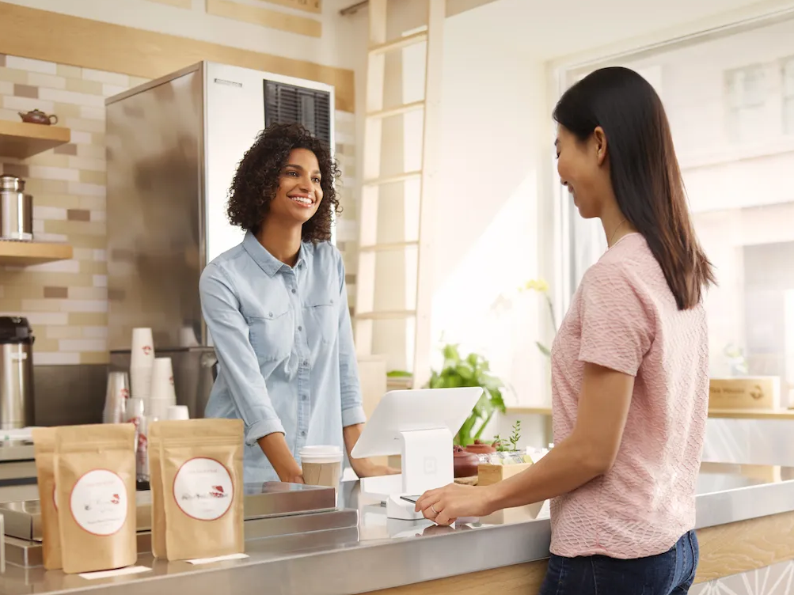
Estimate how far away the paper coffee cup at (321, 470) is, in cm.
184.9
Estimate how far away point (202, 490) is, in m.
1.364
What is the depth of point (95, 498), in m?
1.283
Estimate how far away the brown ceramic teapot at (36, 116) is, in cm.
344.9
